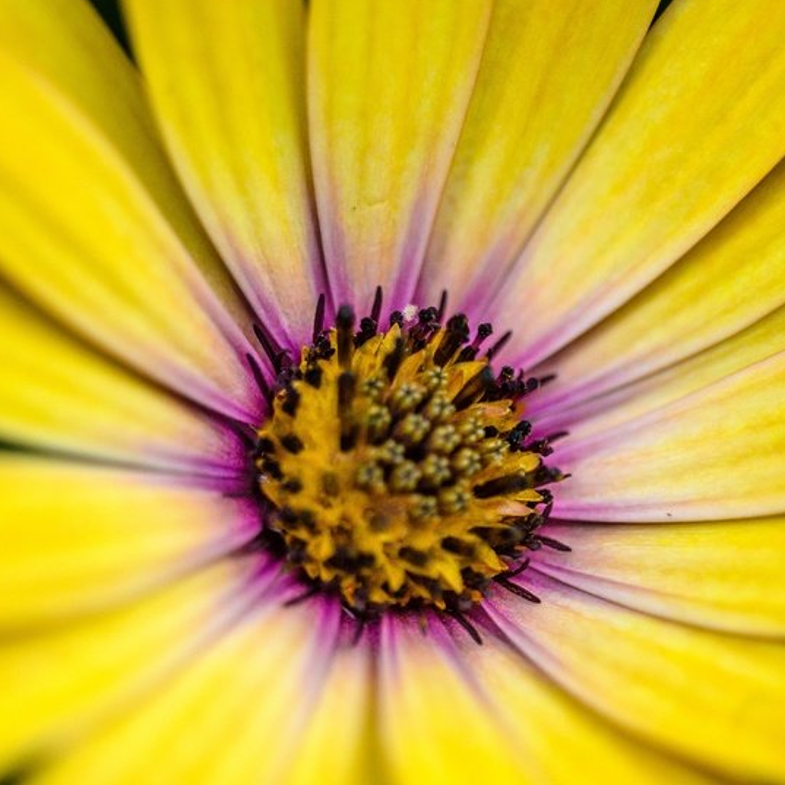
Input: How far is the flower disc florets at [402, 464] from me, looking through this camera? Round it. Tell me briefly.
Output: It's roughly 11 cm from the lens.
